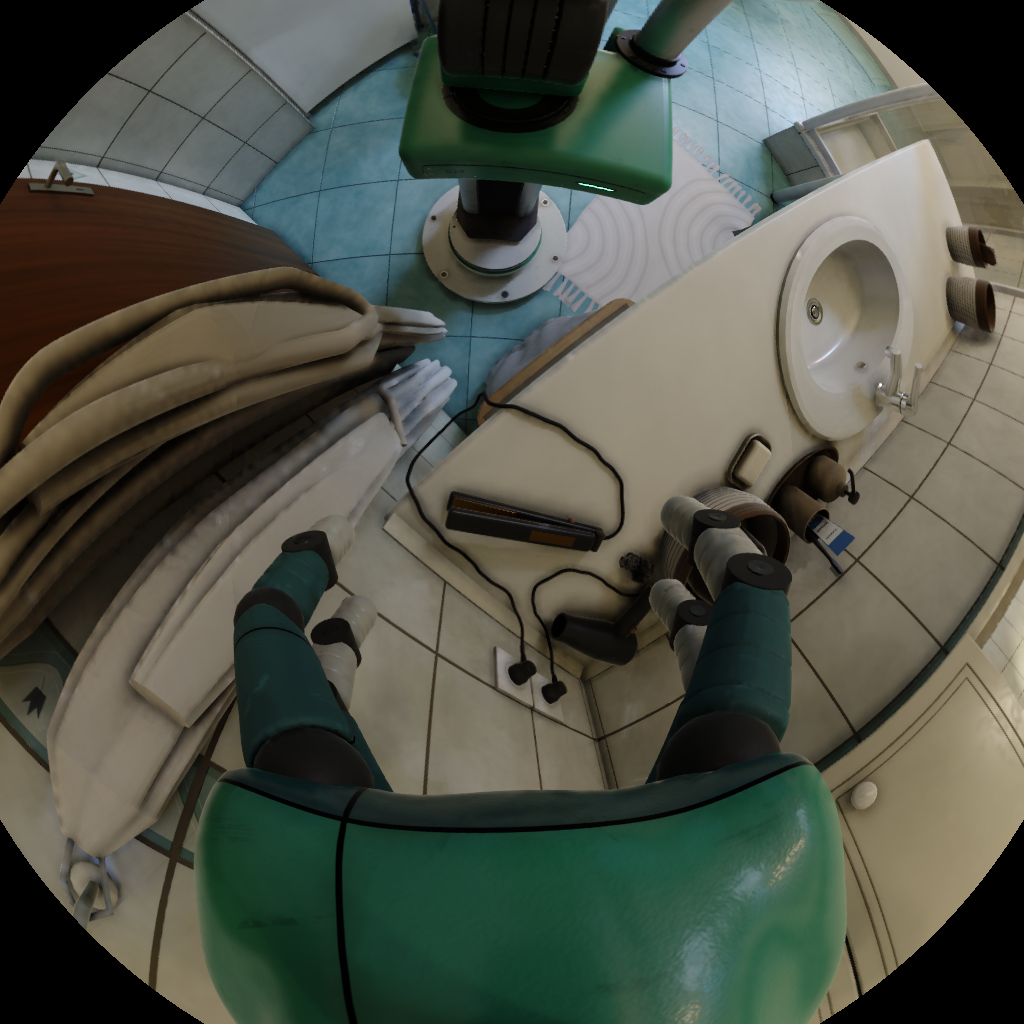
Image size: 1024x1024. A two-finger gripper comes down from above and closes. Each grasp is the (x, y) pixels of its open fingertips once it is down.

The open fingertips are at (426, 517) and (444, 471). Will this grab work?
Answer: No

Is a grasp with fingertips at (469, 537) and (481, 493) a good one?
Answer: No

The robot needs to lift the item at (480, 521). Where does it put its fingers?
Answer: [[514, 543], [535, 502]]

